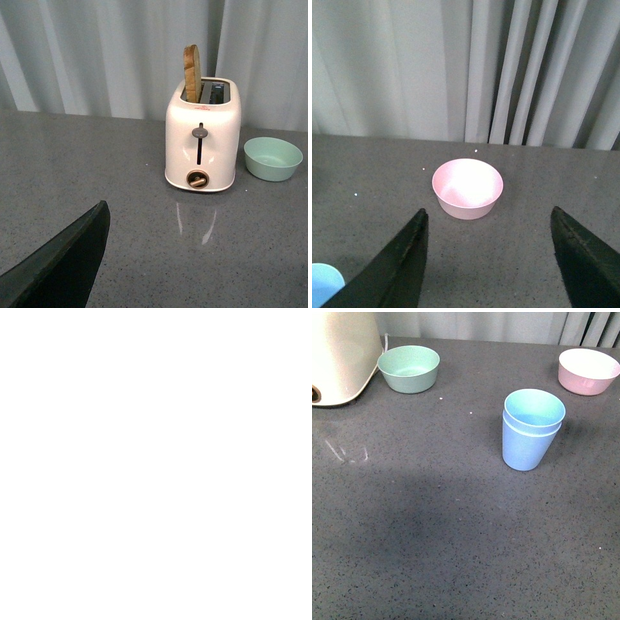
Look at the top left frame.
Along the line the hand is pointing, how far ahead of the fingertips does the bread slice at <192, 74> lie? Approximately 37.8 centimeters
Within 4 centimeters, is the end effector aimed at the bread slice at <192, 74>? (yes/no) Yes
